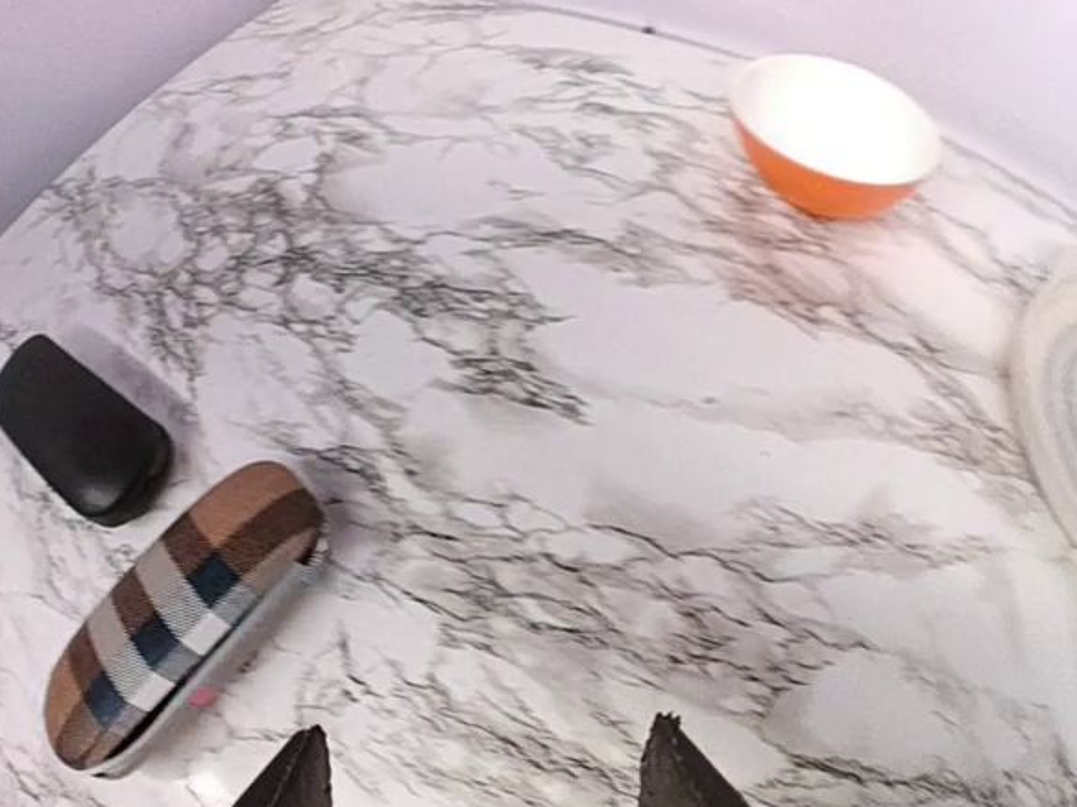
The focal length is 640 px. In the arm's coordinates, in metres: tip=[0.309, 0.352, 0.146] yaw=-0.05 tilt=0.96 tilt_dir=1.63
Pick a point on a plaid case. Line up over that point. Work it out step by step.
Plaid case: pixel (257, 525)
Where the gripper would land: (544, 758)
Error right in the image ≈ -0.097 m
Error up in the image ≈ 0.080 m
Image right, in the arm's axes = (cos(yaw), sin(yaw)) = (cos(-0.05), sin(-0.05)) = (0.999, -0.050)
Image up, in the arm's axes = (-sin(yaw), cos(yaw)) = (0.050, 0.999)
Move = error right × image right + error up × image up = -0.097 × (0.999, -0.050) + 0.080 × (0.050, 0.999) = (-0.093, 0.085) m
Target = tip + move = (0.309, 0.352) + (-0.093, 0.085) = (0.216, 0.437) m
Distance to move = √((-0.093)² + 0.085²) = 0.126 m
Lined up to begin with (within 0.02 m)? 0.126 ≥ 0.02, so no
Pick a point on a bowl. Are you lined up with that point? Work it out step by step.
Bowl: pixel (835, 137)
Where the gripper would land: (544, 758)
Error right in the image ≈ 0.194 m
Error up in the image ≈ 0.293 m
Image right, in the arm's axes = (cos(yaw), sin(yaw)) = (cos(-0.05), sin(-0.05)) = (0.999, -0.050)
Image up, in the arm's axes = (-sin(yaw), cos(yaw)) = (0.050, 0.999)
Move = error right × image right + error up × image up = 0.194 × (0.999, -0.050) + 0.293 × (0.050, 0.999) = (0.208, 0.283) m
Target = tip + move = (0.309, 0.352) + (0.208, 0.283) = (0.517, 0.635) m
Distance to move = √(0.208² + 0.283²) = 0.351 m
Lined up (within 0.02 m)? 0.351 ≥ 0.02, so no
